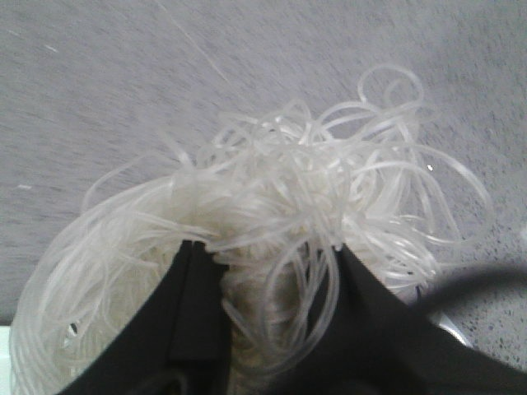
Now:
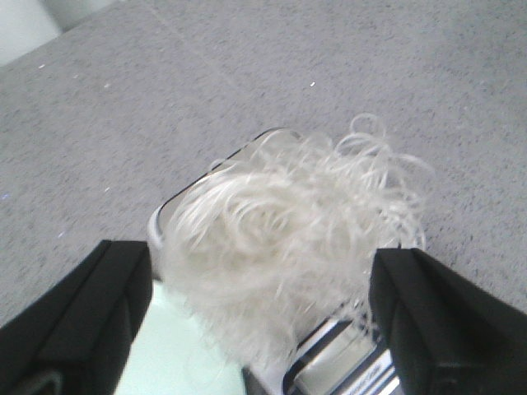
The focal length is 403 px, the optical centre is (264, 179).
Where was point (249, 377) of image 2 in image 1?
out of view
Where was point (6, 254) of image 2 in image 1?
out of view
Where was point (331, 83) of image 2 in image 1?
[333, 80]
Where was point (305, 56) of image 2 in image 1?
[303, 43]
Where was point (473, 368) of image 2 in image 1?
on the gripper
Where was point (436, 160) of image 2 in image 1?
[457, 190]
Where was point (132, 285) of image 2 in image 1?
on the gripper
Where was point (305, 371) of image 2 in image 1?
out of view
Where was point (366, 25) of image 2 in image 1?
[378, 17]
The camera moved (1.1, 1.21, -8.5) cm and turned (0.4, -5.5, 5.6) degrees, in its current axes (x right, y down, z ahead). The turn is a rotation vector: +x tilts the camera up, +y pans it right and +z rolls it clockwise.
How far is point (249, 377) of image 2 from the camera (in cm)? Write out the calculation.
Same point in image 1: out of view, so can't triangulate
Estimated depth ≈ 26.9 cm
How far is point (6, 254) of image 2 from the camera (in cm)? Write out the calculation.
Same point in image 1: out of view, so can't triangulate
Estimated depth ≈ 33.1 cm
